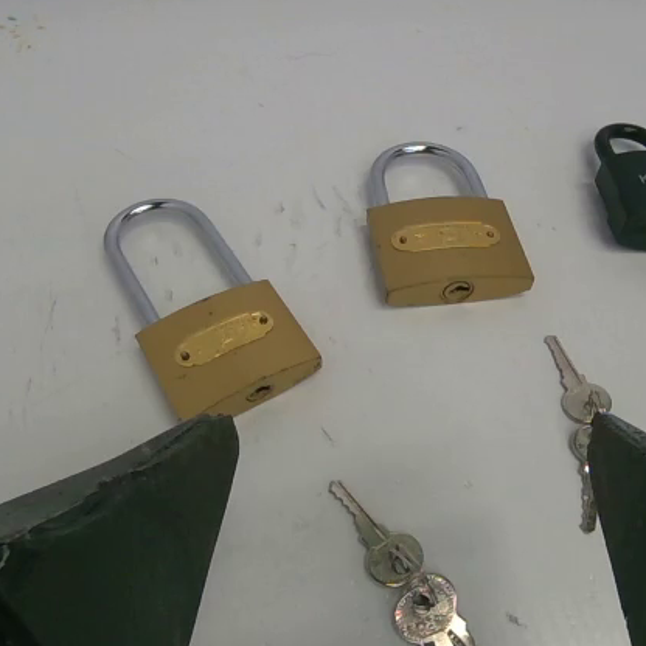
With the gripper camera view in mind, would the brass padlock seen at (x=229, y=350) be narrower than 4.4 inches?
Options: No | Yes
Yes

The brass padlock doesn't move. Which way, right or left, does the silver key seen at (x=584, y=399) need to travel in the image to reach it?
Options: right | left
left

